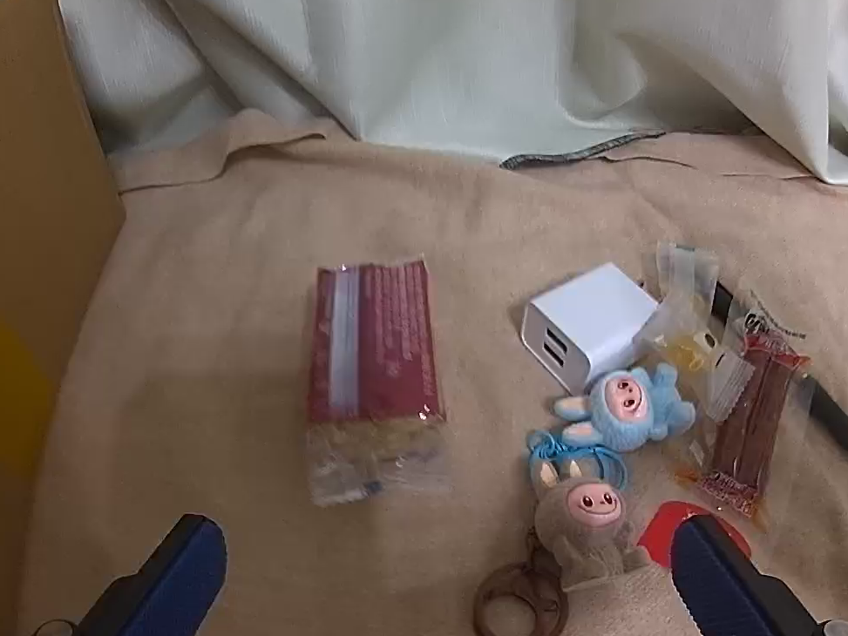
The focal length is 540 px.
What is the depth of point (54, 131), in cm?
18.8
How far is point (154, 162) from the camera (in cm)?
30.9
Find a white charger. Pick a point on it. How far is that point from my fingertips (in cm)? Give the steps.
Where the fingertips would meet: at (446, 498), depth: about 13.1 cm
White charger: at (580, 328), depth: about 19.4 cm
Forward = object depth - fingertip depth = 19.4 - 13.1 = 6.3 cm
Right of the fingertips: about 4.9 cm
Down from the fingertips: about -4.6 cm
Total distance = sqrt(forward^2 + right^2 + down^2) = sqrt(6.3^2 + 4.9^2 + (-4.6)^2) = 9.2 cm
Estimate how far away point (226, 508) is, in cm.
17.3
